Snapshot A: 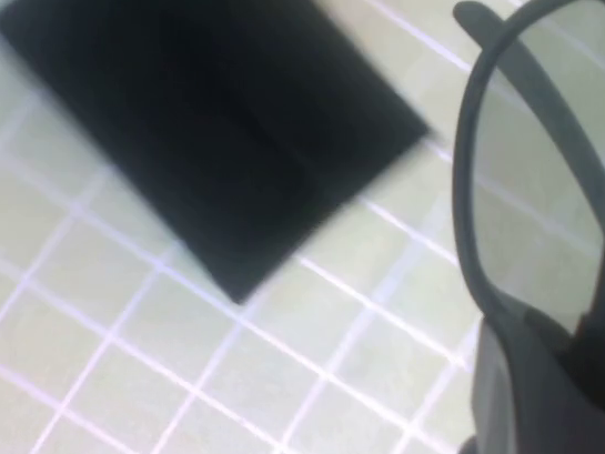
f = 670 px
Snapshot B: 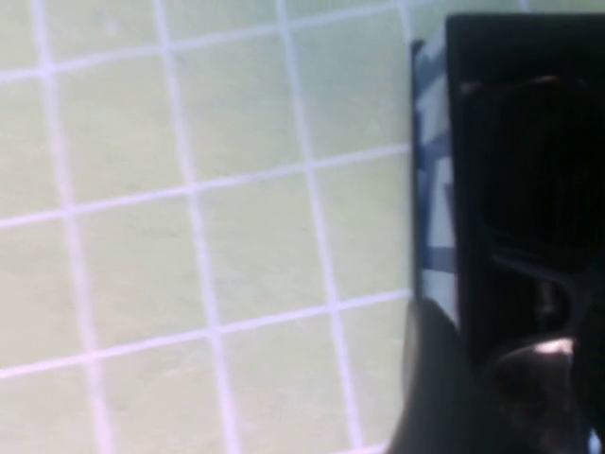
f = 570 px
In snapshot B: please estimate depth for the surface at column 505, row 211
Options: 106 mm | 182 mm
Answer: 182 mm
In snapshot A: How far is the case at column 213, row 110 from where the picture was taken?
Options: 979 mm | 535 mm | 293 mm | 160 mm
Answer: 293 mm
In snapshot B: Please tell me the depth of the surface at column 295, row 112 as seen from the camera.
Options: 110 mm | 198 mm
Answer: 198 mm
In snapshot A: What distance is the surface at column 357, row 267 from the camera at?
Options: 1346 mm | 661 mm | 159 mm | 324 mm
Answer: 324 mm
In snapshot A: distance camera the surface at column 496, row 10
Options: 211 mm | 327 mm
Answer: 327 mm
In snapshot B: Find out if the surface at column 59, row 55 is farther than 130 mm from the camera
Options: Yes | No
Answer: Yes
